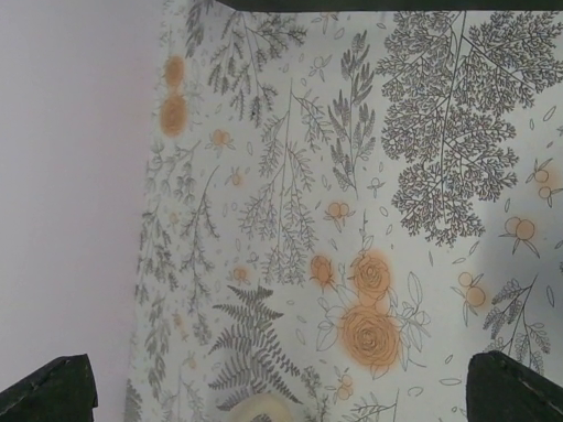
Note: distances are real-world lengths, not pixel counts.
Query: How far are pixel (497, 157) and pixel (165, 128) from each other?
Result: 297 mm
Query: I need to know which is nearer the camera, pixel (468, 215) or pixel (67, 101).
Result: pixel (468, 215)
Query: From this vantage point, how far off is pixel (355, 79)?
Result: 324 mm
